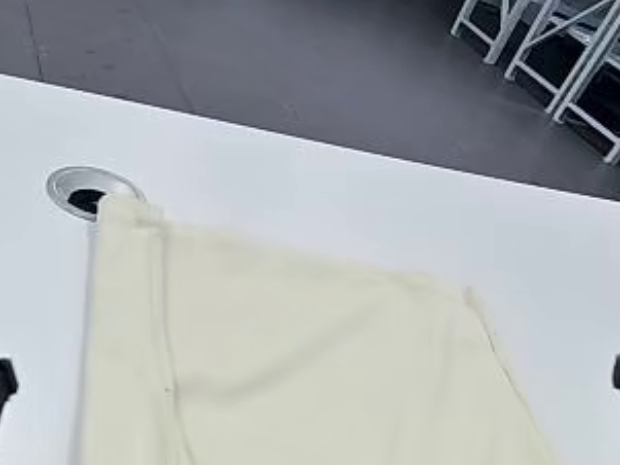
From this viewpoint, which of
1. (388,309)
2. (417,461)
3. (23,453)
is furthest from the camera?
(388,309)

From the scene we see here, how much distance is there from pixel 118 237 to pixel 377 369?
17.4cm

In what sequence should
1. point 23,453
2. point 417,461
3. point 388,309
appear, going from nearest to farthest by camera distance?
point 23,453
point 417,461
point 388,309

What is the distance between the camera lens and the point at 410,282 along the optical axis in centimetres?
46.8

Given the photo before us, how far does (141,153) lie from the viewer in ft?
1.53

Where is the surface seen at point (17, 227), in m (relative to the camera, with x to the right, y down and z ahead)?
(-0.159, 0.000, 0.365)

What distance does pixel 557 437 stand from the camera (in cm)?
38.6

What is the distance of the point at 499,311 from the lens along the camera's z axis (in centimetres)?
49.1

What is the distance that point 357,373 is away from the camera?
371mm

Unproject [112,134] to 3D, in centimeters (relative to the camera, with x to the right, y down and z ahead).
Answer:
(-13.7, -6.4, 47.4)

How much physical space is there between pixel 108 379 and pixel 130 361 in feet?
0.05

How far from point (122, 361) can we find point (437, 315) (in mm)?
231

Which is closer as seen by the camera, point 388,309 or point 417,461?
point 417,461

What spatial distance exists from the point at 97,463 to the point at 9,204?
0.18 m

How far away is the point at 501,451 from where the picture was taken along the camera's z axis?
1.178 ft

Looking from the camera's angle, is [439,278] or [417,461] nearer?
[417,461]

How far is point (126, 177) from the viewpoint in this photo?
43.9 cm

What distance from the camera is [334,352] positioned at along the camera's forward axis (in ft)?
1.24

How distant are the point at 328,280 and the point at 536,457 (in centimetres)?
18.1

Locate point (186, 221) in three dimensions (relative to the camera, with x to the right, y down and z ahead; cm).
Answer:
(-8.0, -0.6, 42.5)

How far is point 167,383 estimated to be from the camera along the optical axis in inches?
12.28

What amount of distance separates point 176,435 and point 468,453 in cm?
17.3

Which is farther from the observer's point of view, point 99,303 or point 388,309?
point 388,309
